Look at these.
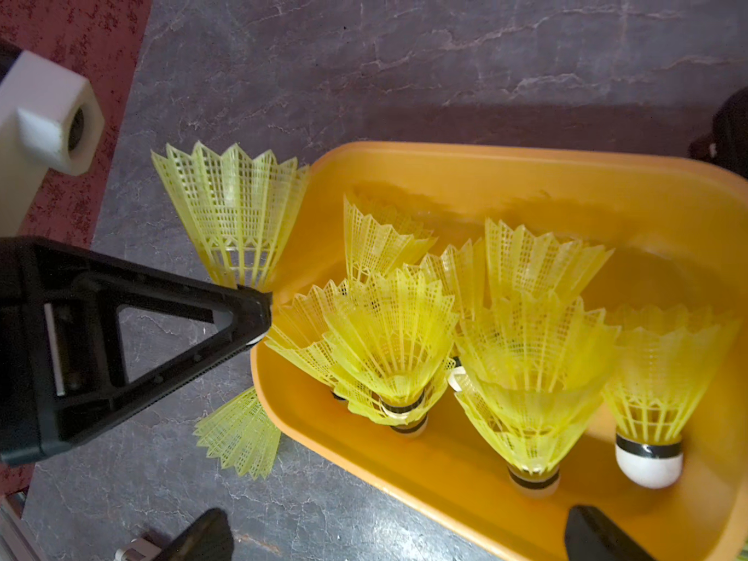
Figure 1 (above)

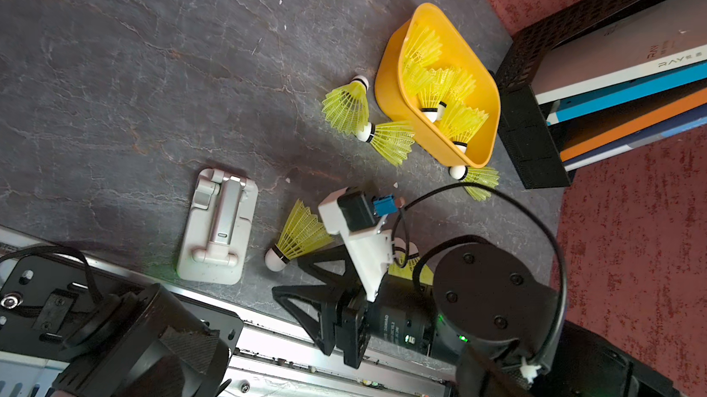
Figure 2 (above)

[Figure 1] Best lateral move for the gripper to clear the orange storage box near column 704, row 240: left.
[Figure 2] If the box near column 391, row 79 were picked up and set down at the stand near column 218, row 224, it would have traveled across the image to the left.
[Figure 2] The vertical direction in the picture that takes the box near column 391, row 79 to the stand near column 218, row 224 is down.
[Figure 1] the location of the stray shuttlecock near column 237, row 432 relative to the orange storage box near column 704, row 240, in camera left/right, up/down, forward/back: 247 millimetres left, 106 millimetres down and 102 millimetres forward
